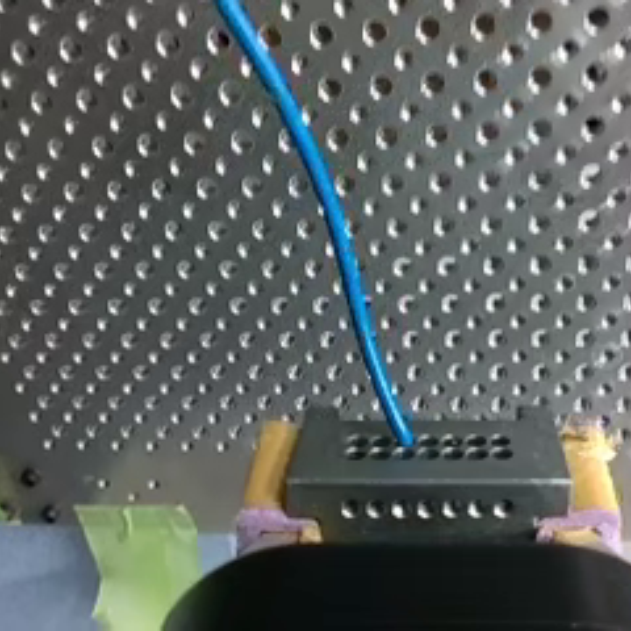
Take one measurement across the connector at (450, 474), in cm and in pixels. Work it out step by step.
Actual span ~ 3.9 cm
Edges: (287, 474), (566, 474)
Apparent span = 566 - 287 = 279 px
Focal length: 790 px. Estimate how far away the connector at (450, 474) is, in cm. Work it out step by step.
Distance = focal length * actual span / apparent span = 790 * 3.9 / 279 = 11.0 cm
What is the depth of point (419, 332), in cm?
36.8
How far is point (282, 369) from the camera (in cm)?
39.0
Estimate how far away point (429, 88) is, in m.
0.303
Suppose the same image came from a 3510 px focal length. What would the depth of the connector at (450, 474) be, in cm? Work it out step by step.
Distance = focal length * actual span / apparent span = 3510 * 3.9 / 279 = 49.1 cm
